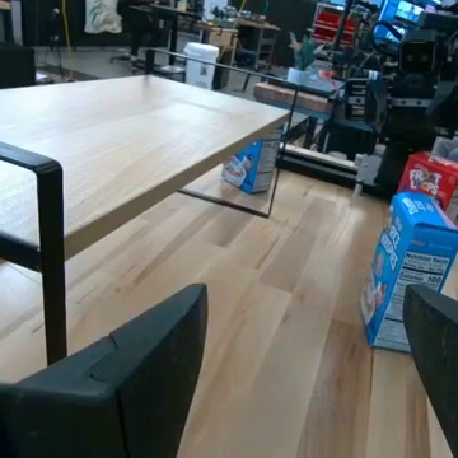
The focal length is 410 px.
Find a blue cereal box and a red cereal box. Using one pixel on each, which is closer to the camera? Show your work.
Blue cereal box: pixel (419, 241), depth ≈ 31.9 cm
Red cereal box: pixel (437, 177), depth ≈ 51.9 cm
Compare the depths: 31.9 < 51.9
Closer to the camera: blue cereal box
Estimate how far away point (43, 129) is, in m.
0.273
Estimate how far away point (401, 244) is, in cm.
33.4
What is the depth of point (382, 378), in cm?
33.8
